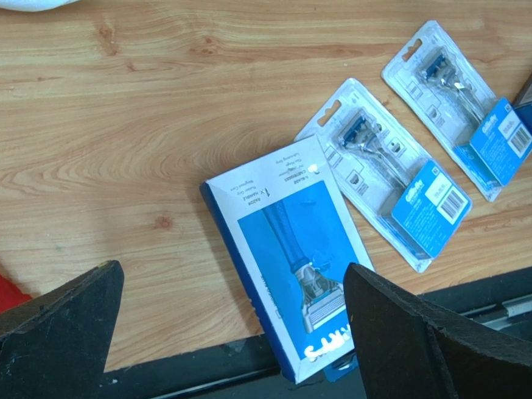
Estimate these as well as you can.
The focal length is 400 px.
Pushing it away from the image centre, which direction does the pale blue pack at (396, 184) go: right or left?
right

Would a sideways shift to the camera's left take the gripper away from or toward the pale blue pack?
away from

